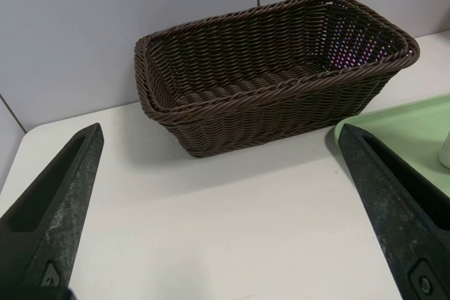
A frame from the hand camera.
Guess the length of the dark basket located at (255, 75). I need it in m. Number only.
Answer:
0.293
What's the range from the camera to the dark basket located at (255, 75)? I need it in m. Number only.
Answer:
0.490
